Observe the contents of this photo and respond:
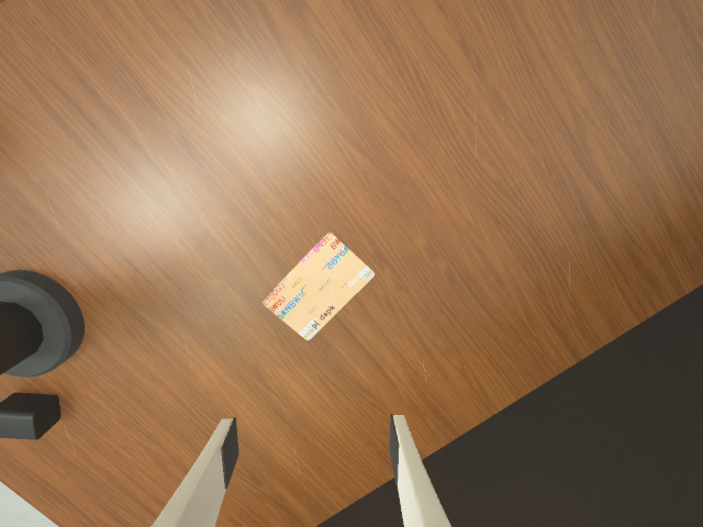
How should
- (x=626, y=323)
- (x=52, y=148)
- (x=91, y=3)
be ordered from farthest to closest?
(x=626, y=323)
(x=52, y=148)
(x=91, y=3)

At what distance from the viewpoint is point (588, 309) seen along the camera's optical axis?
33.7 cm

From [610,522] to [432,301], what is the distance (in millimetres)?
183

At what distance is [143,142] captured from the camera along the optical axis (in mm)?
291

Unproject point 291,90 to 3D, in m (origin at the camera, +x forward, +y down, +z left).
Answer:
(0.284, -0.129, 0.045)

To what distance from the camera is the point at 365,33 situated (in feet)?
0.90

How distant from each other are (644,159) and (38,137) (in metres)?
0.47

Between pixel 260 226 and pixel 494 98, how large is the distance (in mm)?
207

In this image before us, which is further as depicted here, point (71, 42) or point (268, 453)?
point (268, 453)

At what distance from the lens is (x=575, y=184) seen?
0.31 metres

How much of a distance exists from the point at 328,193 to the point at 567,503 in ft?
0.92

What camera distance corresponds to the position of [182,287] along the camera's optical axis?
323 millimetres

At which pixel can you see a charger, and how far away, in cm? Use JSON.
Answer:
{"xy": [29, 415], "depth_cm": 31.8}

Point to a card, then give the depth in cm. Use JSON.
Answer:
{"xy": [319, 287], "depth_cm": 32.5}

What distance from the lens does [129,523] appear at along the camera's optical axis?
1.277ft

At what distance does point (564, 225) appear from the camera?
31.6 cm

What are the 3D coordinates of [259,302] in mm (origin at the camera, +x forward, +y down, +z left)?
(328, 34, 79)

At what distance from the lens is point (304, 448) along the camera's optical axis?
37.0 centimetres

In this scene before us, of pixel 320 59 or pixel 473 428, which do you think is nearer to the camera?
pixel 320 59
